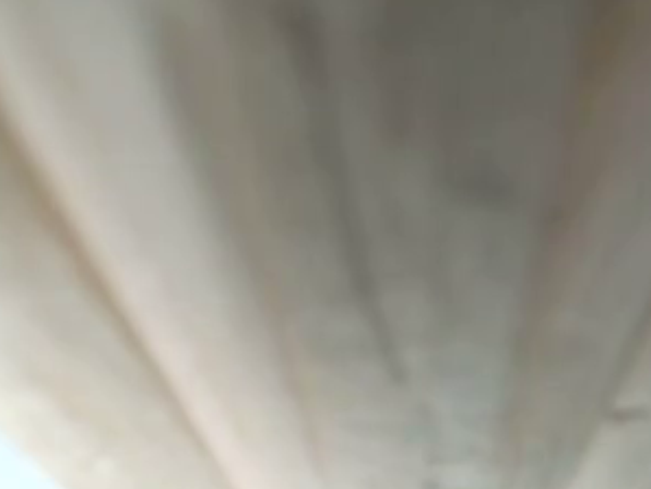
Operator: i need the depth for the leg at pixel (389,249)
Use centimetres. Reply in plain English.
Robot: It's 3.9 centimeters away.
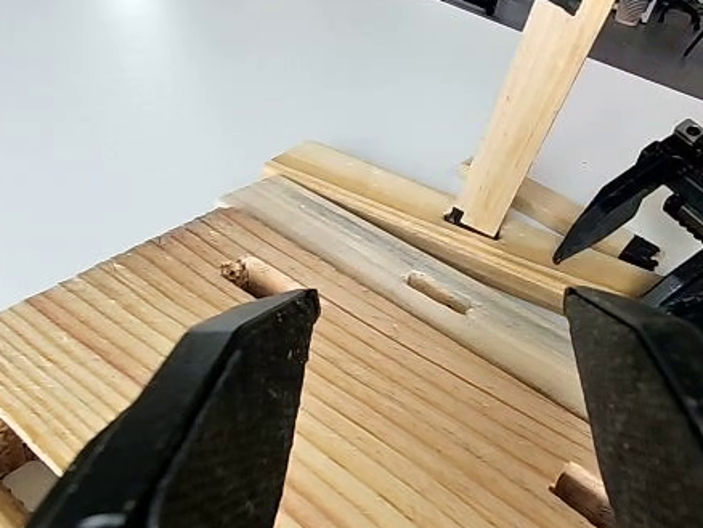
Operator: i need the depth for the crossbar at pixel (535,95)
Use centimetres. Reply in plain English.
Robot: It's 19.7 centimeters away.
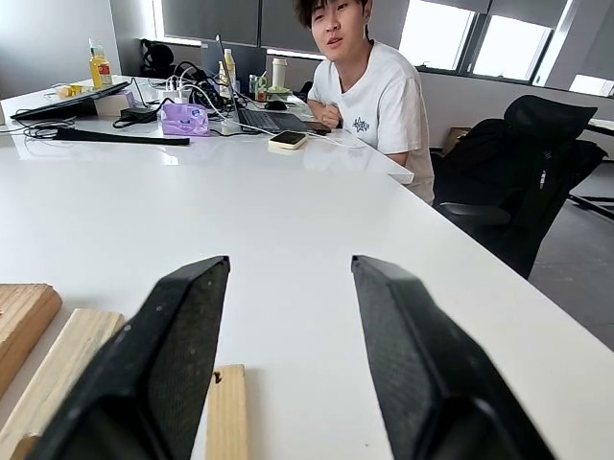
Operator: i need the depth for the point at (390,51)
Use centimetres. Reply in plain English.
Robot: It's 83.6 centimeters away.
